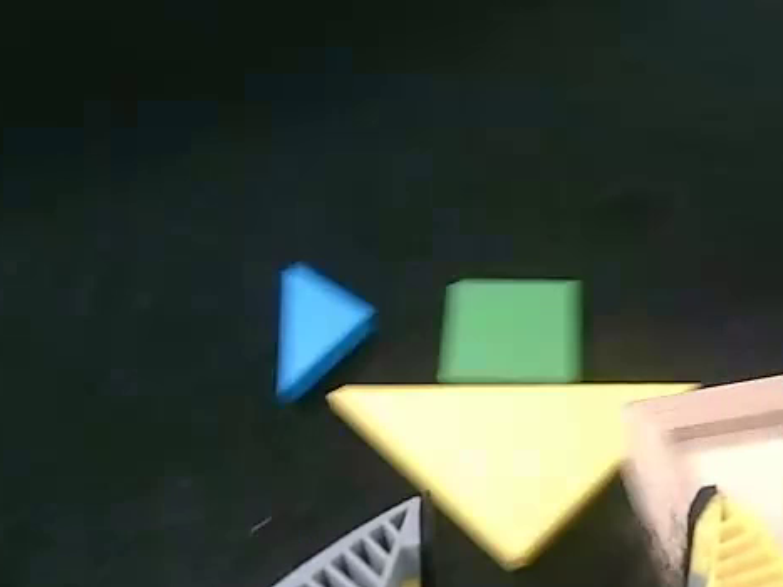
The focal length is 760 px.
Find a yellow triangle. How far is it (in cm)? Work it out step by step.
Position in the image: (510, 455)
Opposite edges: (509, 387), (511, 568)
Size in pixels = √((511 − 509)² + (568 − 387)²) = 181 px
Physical size ≈ 4.6 cm
Depth = focal length × physical size / size in pixels = 760 × 4.6 / 181 = 19.3 cm
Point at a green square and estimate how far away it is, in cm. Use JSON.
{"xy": [510, 329], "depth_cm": 20.5}
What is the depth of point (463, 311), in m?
0.210
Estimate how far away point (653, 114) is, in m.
0.254
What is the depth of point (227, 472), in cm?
20.2
